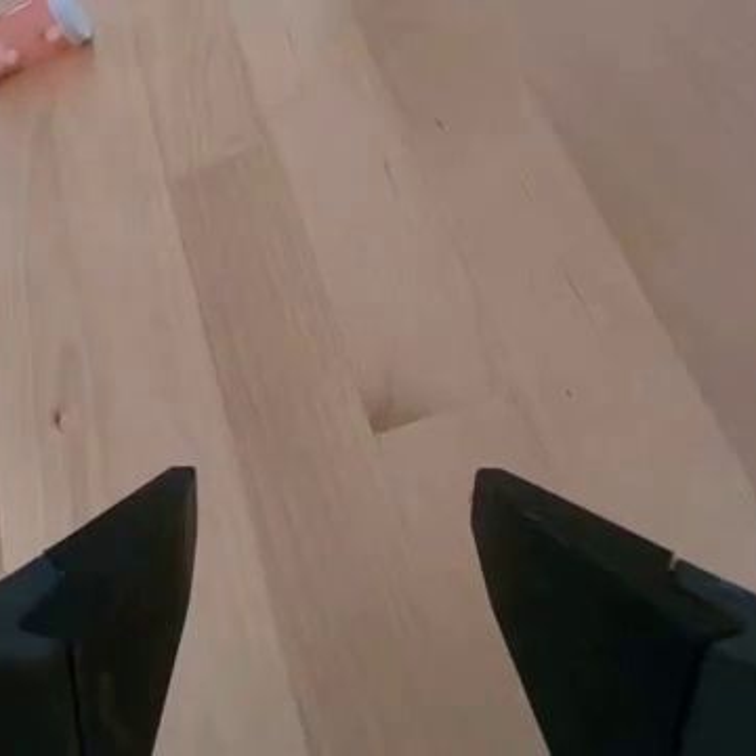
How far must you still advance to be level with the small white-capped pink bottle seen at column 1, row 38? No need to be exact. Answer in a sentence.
Along the gripper's pointing direction, the small white-capped pink bottle seen at column 1, row 38 lies ahead of the fingertips by 10 in.
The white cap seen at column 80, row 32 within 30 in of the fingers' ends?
yes
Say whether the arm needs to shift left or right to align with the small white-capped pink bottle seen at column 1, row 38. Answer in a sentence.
From the hand's current position, the small white-capped pink bottle seen at column 1, row 38 is to the left.
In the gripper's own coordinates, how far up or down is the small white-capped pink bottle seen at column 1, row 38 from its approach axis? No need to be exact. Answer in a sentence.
The up/down offset of the small white-capped pink bottle seen at column 1, row 38 from the tool axis, in gripper coordinates, is 4 in up.
